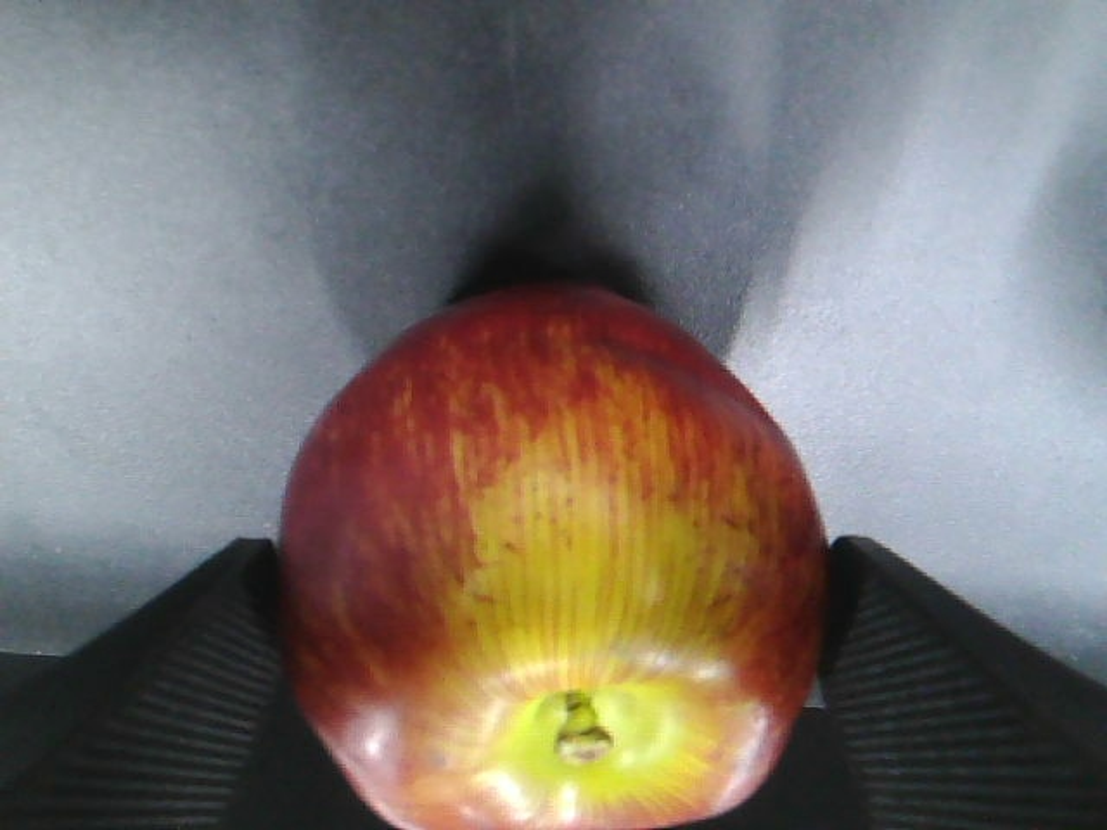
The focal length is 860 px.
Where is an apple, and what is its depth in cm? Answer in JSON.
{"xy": [556, 543], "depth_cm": 9.3}
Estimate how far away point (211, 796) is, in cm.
9.9
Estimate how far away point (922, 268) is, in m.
0.150
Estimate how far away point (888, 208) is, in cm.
14.4
